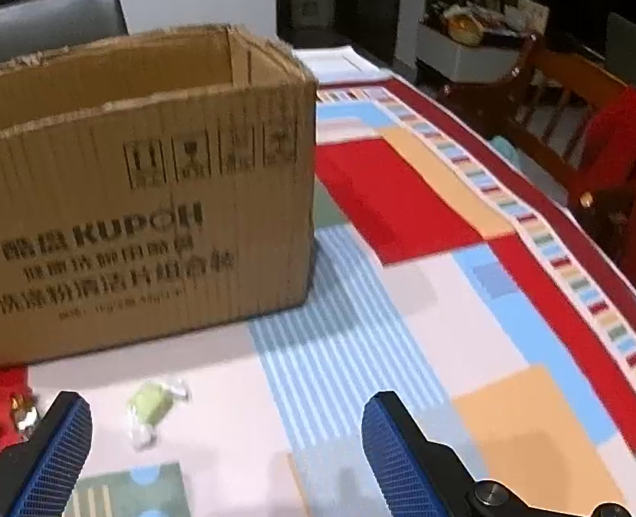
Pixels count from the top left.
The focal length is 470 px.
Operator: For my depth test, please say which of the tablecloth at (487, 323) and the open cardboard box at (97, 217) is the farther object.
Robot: tablecloth
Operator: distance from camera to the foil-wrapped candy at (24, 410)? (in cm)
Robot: 21.0
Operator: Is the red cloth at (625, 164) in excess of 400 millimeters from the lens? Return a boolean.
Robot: true
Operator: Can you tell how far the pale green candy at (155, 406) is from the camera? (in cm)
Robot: 23.4
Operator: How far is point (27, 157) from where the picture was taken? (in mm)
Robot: 170
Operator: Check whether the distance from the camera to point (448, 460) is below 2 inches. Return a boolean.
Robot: false
